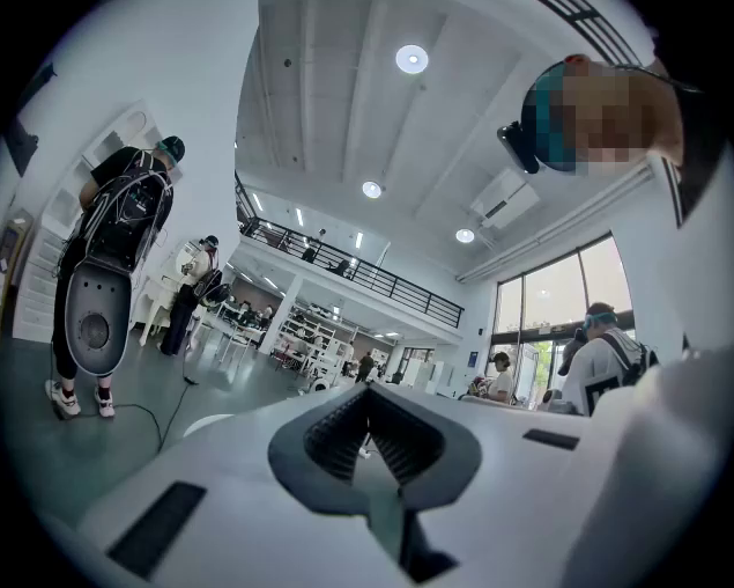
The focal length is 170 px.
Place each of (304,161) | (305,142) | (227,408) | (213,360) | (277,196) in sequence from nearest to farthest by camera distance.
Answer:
(227,408) < (213,360) < (305,142) < (304,161) < (277,196)

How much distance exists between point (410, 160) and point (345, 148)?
2275 millimetres

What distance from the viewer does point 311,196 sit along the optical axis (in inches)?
241.76

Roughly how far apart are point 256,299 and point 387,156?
7913mm

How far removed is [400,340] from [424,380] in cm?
181.4

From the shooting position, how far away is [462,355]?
4.863 m

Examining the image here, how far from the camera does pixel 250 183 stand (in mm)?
6099

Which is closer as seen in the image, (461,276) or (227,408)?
(227,408)

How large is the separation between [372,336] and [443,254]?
4143 mm

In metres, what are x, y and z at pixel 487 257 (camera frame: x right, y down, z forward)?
(3.994, -1.225, 5.085)

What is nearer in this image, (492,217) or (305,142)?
(492,217)

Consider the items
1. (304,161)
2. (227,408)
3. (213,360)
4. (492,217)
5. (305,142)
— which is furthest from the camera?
(304,161)

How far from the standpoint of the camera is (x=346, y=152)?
4800 millimetres

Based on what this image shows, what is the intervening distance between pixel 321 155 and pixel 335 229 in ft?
10.397

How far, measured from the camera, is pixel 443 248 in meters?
6.110

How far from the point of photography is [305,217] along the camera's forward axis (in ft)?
24.861

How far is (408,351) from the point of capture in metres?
6.577

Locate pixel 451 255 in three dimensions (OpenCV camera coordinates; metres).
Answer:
(3.166, -1.465, 6.112)

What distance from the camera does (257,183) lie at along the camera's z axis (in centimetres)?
609.1

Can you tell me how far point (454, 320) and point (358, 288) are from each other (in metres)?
3.468

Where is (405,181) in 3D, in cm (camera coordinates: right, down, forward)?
(120.3, -358.2, 492.2)

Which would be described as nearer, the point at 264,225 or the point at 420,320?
the point at 420,320

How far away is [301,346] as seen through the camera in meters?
4.111
